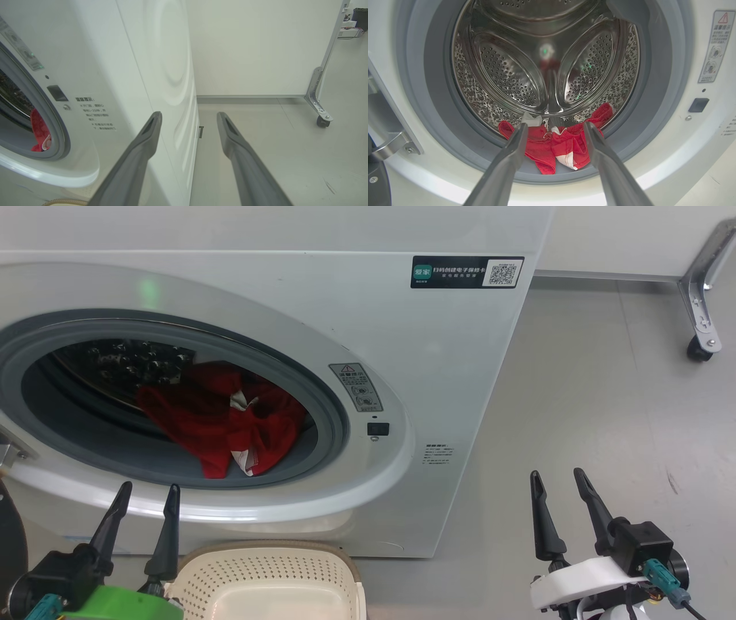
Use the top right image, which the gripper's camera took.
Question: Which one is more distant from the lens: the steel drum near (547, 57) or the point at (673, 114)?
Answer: the steel drum near (547, 57)

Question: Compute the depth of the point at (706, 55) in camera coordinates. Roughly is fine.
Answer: 16 centimeters

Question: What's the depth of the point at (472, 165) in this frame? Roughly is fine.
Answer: 23 centimeters

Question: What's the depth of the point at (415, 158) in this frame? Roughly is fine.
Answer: 21 centimeters

